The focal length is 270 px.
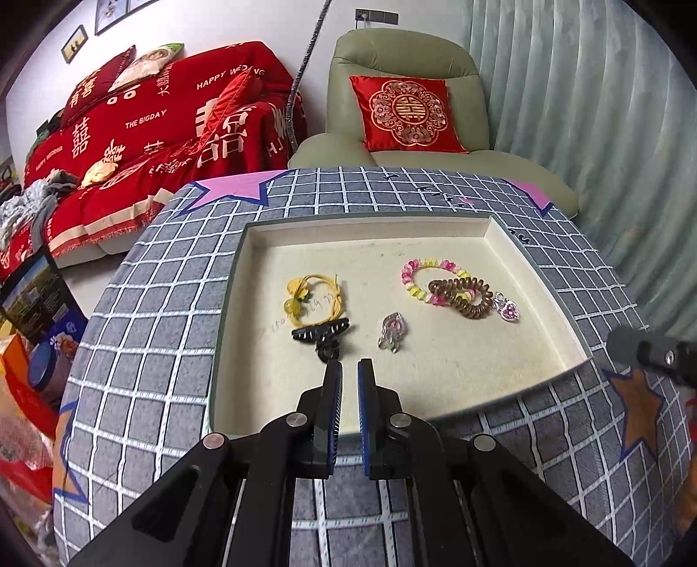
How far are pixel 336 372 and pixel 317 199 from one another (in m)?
0.298

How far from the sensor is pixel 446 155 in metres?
0.837

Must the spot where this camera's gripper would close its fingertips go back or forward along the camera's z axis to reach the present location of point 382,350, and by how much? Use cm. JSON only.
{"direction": "forward", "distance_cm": 6.8}

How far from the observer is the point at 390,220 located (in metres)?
0.279

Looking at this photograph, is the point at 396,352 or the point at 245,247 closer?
the point at 396,352

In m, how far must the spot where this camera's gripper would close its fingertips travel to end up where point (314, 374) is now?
0.063

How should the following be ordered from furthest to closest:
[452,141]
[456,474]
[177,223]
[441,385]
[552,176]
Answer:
[452,141]
[552,176]
[177,223]
[441,385]
[456,474]

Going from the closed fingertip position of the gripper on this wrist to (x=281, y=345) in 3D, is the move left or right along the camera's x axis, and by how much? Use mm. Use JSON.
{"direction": "left", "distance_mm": 53}

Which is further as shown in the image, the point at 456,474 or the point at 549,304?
the point at 549,304

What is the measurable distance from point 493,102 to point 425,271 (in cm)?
136.8

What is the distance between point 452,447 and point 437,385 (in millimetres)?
115

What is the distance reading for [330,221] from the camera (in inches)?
10.62

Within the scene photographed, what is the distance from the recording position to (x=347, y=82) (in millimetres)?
860

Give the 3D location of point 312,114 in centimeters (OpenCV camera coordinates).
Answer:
(-22.4, -103.6, 125.3)

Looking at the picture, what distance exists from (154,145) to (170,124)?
14.6 cm

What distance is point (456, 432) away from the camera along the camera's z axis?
0.157 m

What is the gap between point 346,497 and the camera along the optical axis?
0.130 meters

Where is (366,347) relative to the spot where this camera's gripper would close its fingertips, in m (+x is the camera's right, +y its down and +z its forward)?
(0.011, 0.002, 0.070)

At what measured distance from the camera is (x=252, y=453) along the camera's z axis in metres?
0.067

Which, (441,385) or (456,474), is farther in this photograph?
(441,385)

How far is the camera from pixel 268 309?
22.2 centimetres

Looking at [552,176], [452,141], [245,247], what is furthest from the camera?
[452,141]

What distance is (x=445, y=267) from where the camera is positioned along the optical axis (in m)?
0.259

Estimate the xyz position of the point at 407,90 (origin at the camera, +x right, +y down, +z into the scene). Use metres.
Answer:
(0.216, -0.812, 0.801)

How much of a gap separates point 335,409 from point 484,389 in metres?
0.142

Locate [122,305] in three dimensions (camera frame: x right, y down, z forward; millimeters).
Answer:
(-253, 8, 217)

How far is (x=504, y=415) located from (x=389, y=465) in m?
0.147
